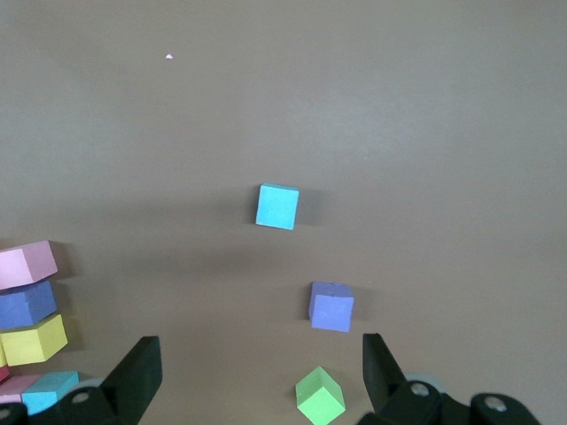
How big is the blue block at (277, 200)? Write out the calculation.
Real size ≈ 6.4 cm
Endpoints: (274, 227), (280, 186)
Apparent size = √((280 - 274)² + (227 - 186)²) = 41 px
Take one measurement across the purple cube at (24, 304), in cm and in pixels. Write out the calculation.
Real size ≈ 6.7 cm
Endpoints: (20, 286), (30, 325)
Apparent size = √((30 - 20)² + (325 - 286)²) = 40 px
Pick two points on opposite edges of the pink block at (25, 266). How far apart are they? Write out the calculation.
Real size ≈ 6.3 cm
Endpoints: (20, 246), (30, 283)
Apparent size = √((30 - 20)² + (283 - 246)²) = 38 px
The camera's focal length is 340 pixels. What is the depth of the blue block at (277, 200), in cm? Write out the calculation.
Distance = focal length · real size / apparent size = 340 · 6.4 / 41 = 53.1 cm
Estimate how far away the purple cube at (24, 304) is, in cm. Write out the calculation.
Distance = focal length · real size / apparent size = 340 · 6.7 / 40 = 57.0 cm
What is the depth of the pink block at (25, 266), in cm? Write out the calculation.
Distance = focal length · real size / apparent size = 340 · 6.3 / 38 = 56.4 cm
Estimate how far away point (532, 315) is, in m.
0.60
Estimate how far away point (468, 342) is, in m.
0.61
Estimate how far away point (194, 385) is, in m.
0.64
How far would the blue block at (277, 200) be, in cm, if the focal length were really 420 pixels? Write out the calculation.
Distance = focal length · real size / apparent size = 420 · 6.4 / 41 = 65.6 cm
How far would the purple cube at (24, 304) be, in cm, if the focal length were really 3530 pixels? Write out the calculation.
Distance = focal length · real size / apparent size = 3530 · 6.7 / 40 = 591.3 cm
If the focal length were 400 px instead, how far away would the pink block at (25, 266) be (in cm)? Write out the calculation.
Distance = focal length · real size / apparent size = 400 · 6.3 / 38 = 66.3 cm
